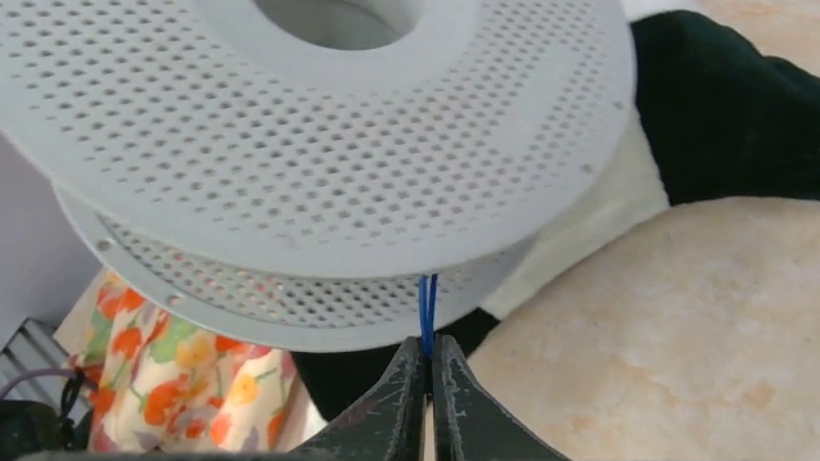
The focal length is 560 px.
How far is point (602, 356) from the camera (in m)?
0.394
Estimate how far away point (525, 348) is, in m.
0.419
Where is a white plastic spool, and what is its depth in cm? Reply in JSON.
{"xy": [315, 129], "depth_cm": 14.4}
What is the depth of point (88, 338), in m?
0.513
